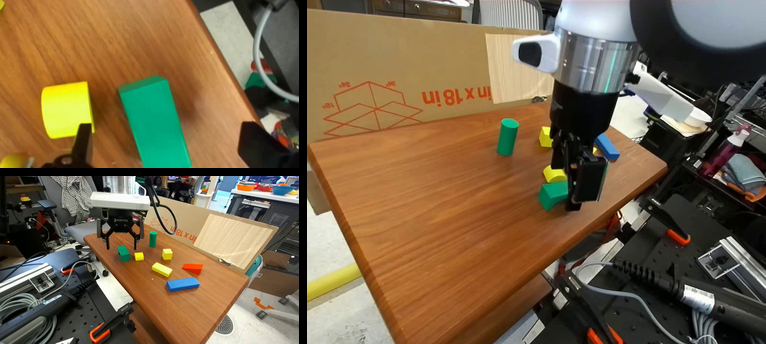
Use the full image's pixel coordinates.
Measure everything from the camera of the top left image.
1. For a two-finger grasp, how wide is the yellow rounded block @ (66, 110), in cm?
Something like 3 centimetres.
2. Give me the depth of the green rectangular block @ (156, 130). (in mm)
About 176 millimetres.
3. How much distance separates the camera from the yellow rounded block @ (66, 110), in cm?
Maybe 18 centimetres.
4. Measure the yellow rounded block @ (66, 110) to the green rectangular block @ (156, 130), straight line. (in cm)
Estimated: 6 centimetres.
